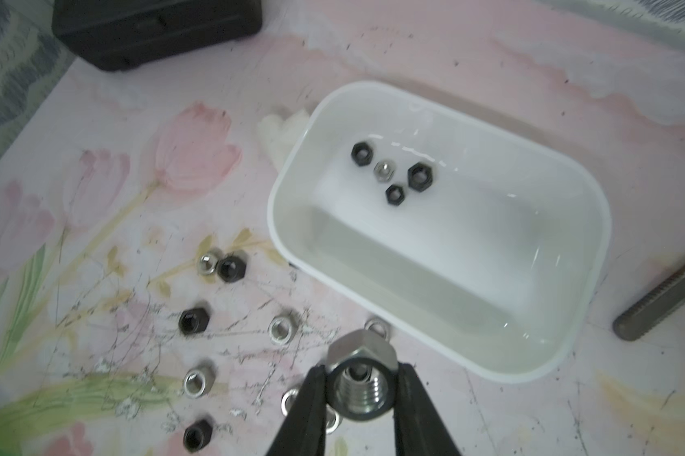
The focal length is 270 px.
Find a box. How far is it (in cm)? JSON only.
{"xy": [436, 248], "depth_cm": 26.9}
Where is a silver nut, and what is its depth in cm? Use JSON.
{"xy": [361, 349], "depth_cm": 9.1}
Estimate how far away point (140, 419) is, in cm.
27.2
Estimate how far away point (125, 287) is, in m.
0.304
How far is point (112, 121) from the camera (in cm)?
35.7
